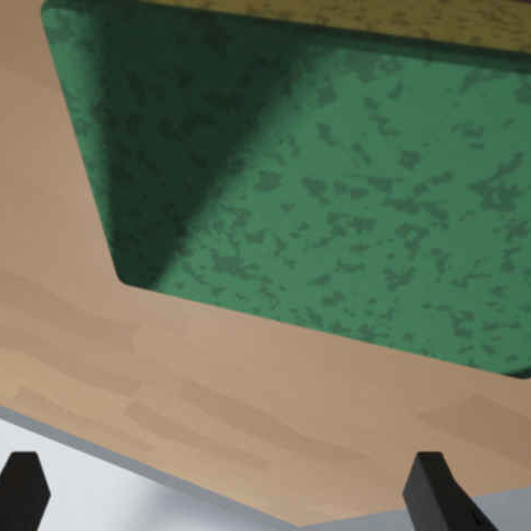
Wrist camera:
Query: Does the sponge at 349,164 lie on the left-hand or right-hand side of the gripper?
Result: right
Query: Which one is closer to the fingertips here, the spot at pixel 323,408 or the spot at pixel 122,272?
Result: the spot at pixel 122,272
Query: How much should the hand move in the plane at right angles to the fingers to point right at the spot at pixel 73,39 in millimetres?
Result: left 24 mm, up 102 mm
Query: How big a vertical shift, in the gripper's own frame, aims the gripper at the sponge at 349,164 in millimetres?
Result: up 84 mm
